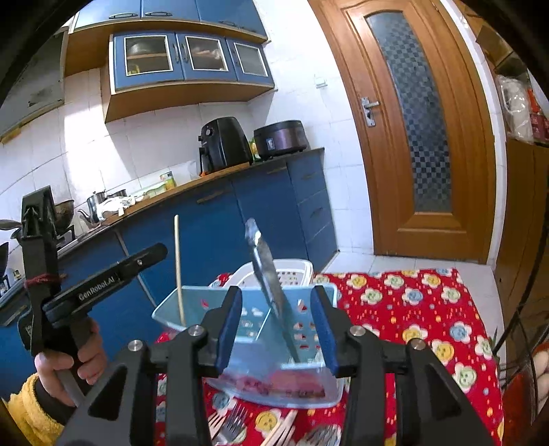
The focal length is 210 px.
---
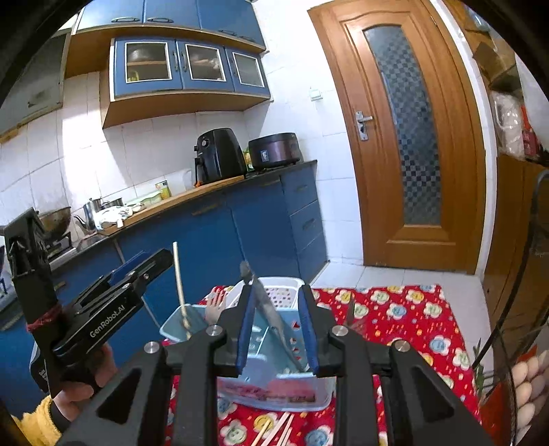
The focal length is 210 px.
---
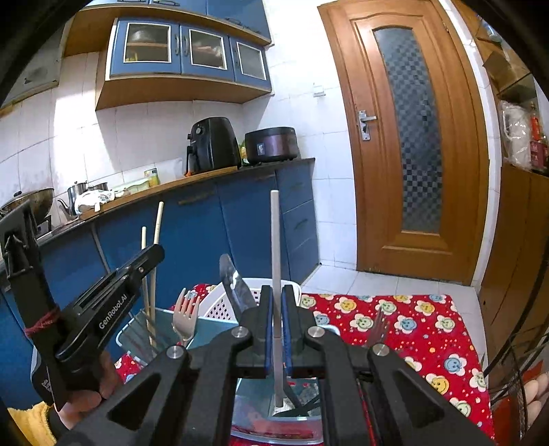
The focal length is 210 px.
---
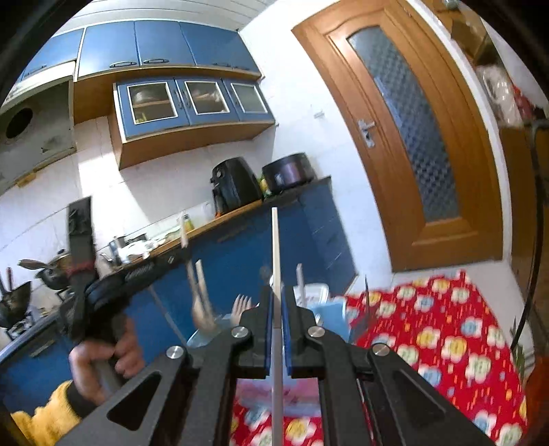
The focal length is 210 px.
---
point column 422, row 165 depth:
37.4 inches
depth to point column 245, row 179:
43.9 inches
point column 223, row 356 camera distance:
2.5 inches
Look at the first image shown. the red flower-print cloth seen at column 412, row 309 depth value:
10.6 inches
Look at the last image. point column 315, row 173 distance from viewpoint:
56.7 inches
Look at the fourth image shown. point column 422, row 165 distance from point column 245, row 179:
40.9 inches
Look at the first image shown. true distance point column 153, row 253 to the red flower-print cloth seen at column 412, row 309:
14.3 inches
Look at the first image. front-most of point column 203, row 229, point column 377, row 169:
point column 203, row 229
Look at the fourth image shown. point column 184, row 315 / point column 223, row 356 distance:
26.7 inches
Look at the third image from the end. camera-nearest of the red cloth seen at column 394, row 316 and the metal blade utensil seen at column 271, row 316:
the metal blade utensil
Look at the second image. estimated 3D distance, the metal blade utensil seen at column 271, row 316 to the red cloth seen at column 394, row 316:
9.8 inches
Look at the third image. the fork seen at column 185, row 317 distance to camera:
6.6 inches
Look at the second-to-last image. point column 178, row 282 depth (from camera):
25.9 inches
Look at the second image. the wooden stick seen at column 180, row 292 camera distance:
10.4 inches
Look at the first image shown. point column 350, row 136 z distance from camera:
45.2 inches
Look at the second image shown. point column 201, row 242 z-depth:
29.5 inches
